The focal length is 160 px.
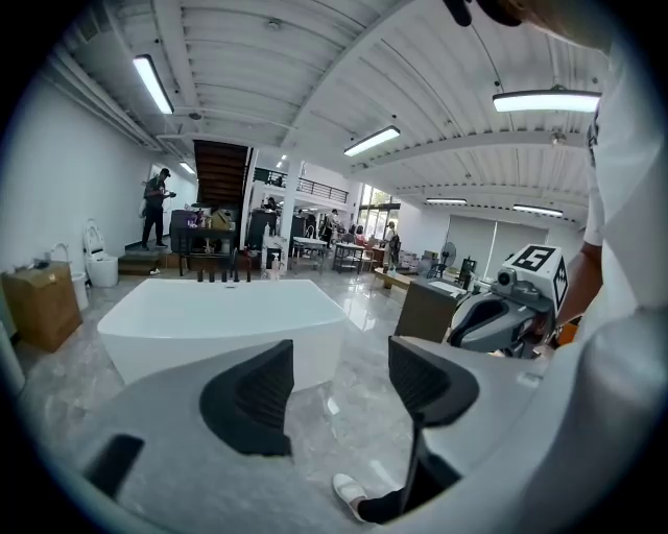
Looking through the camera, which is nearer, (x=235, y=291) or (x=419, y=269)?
(x=235, y=291)

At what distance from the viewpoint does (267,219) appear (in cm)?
327.9

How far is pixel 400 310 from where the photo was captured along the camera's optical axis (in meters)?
2.515

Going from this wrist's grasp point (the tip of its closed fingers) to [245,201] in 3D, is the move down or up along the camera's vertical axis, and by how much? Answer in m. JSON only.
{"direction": "up", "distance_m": 1.439}

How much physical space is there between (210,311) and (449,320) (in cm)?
170.3

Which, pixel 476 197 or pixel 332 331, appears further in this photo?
pixel 476 197

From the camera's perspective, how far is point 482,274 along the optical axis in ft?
13.603

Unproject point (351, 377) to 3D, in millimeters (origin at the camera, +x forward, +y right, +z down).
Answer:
(1110, 104, 913)

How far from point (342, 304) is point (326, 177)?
17.895 ft

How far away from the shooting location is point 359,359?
1329mm

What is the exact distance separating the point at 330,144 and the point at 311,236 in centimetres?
217.7

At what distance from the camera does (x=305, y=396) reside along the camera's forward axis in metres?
0.881

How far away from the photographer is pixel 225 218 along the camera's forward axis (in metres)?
2.735

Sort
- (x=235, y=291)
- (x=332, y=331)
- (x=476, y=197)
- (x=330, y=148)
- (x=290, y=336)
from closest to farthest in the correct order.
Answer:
(x=290, y=336)
(x=332, y=331)
(x=235, y=291)
(x=330, y=148)
(x=476, y=197)

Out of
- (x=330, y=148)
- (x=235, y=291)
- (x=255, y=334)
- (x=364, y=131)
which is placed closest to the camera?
(x=255, y=334)

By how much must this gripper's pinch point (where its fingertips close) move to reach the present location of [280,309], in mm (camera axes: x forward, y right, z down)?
(839, -378, 234)

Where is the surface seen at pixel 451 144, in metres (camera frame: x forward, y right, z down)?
(1.703, 1.687, -1.796)

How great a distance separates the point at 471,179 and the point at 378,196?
3327mm

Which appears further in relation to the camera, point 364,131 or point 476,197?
point 476,197

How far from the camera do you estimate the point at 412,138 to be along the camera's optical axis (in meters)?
2.021

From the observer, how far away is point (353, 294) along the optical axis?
291.2 centimetres

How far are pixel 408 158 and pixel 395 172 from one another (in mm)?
1336

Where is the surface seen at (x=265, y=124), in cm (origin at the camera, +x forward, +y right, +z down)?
(216.6, -133.3, -256.9)

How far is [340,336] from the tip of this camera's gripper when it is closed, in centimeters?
96.8

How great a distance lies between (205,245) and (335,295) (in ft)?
9.194

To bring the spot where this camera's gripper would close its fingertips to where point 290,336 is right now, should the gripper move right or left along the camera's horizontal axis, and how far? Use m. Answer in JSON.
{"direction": "left", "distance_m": 0.261}

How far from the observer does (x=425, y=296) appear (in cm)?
128.5
